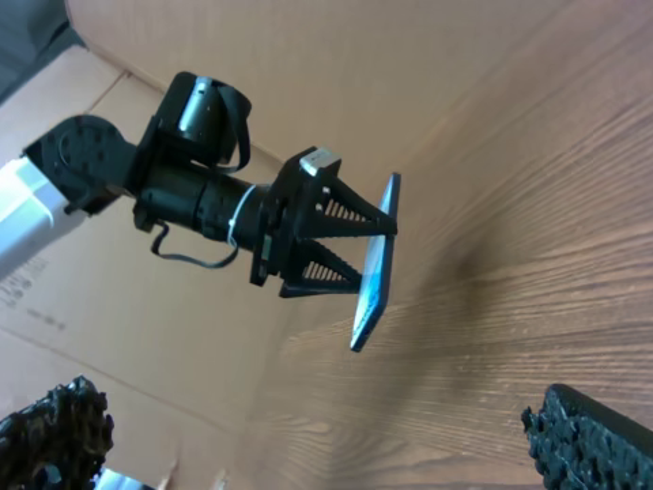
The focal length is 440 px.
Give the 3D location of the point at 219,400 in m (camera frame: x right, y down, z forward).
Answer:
(-0.232, 0.338, 0.960)

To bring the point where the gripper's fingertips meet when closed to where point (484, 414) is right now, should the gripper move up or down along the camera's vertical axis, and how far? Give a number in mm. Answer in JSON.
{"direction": "down", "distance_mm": 92}

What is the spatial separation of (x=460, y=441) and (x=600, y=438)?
293mm

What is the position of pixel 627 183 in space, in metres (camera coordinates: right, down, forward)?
(0.212, -0.044, 0.307)

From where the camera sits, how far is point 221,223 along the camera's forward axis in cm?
35.3

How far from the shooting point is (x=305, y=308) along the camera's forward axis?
3.212 feet

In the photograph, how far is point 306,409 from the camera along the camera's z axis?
671 millimetres

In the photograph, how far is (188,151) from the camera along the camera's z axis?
14.29 inches

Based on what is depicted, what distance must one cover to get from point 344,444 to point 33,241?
0.377 meters

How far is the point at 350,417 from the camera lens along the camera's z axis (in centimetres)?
52.5

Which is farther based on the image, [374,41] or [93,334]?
[93,334]

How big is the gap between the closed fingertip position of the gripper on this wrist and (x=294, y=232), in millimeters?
240

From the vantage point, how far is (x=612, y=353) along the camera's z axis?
25.7 cm

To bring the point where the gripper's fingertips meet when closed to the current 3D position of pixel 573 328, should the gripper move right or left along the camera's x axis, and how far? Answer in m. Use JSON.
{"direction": "right", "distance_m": 0.164}

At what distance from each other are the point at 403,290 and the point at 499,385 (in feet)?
0.790

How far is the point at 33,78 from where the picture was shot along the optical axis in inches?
40.03

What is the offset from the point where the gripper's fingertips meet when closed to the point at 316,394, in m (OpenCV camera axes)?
(-0.015, 0.190, 0.571)

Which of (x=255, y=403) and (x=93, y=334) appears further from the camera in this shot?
(x=255, y=403)

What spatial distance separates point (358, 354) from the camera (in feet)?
1.943

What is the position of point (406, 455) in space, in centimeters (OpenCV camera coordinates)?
(7.1, 18.7, 39.1)

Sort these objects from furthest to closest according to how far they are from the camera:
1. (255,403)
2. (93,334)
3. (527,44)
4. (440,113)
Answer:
(255,403) > (93,334) > (440,113) > (527,44)

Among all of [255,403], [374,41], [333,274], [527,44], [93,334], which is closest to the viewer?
[333,274]

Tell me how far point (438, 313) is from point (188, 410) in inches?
27.01

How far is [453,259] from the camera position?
1.581ft

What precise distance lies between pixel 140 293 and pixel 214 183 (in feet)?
2.305

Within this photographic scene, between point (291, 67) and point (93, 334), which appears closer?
point (291, 67)

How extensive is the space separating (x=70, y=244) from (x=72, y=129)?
2.353ft
